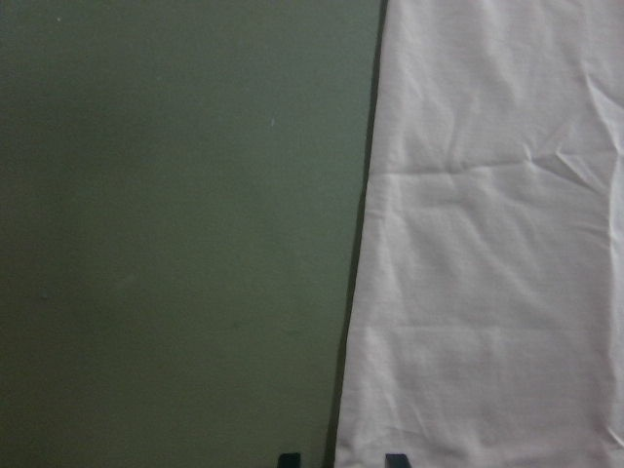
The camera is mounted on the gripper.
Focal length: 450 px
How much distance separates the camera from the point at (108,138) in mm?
171
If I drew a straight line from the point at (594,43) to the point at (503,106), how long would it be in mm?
54
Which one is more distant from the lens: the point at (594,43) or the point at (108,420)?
point at (594,43)
